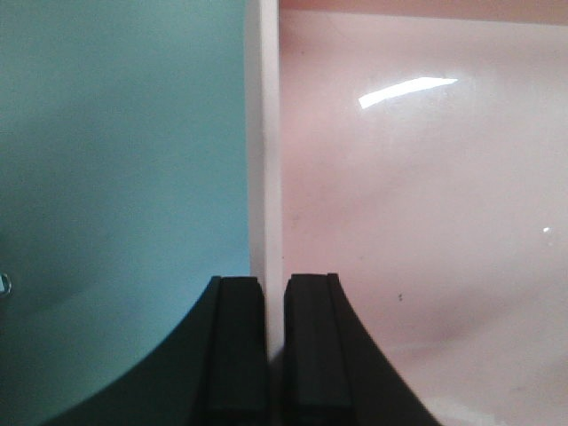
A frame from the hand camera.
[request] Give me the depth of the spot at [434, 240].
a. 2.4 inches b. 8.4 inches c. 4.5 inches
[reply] b
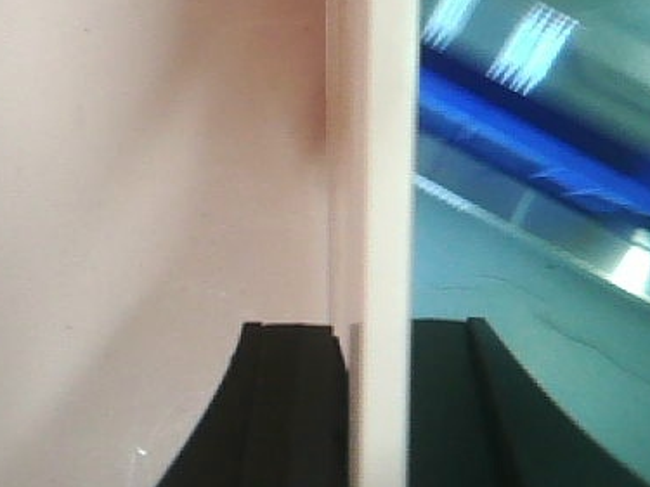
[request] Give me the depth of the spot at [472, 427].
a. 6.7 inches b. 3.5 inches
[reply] b
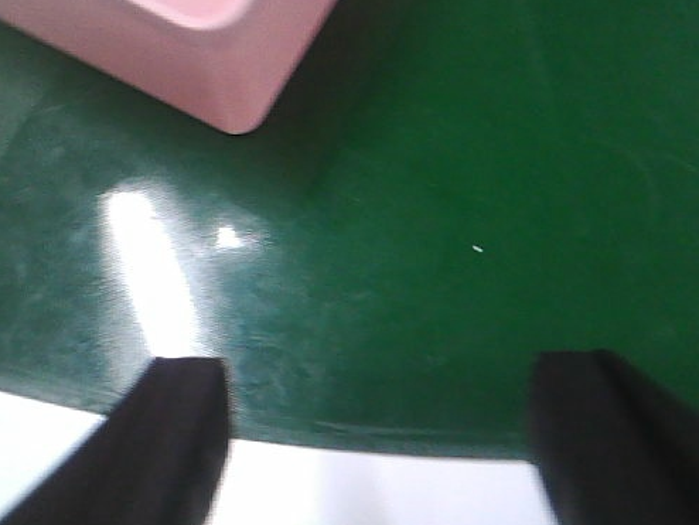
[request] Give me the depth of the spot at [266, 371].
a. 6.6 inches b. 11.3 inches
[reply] b
